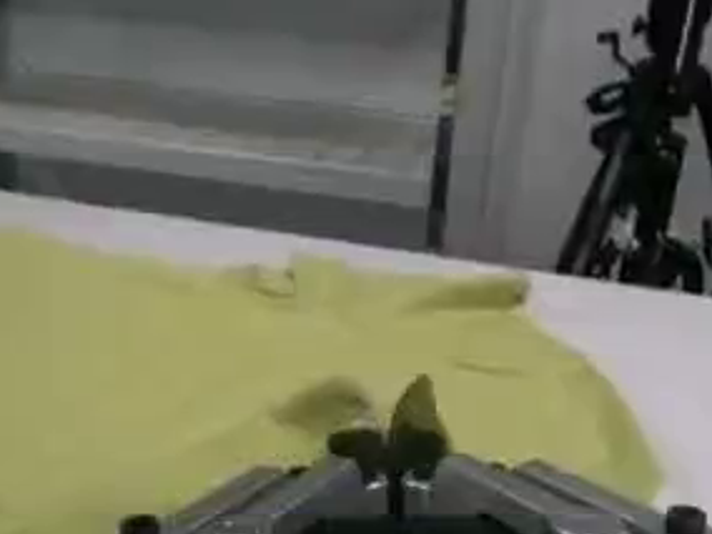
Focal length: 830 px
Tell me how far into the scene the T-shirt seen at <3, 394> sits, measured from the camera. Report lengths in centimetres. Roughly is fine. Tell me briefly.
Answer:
Somewhere near 37 cm.
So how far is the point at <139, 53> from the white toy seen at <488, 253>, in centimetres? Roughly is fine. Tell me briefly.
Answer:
The camera can't see the white toy from here.
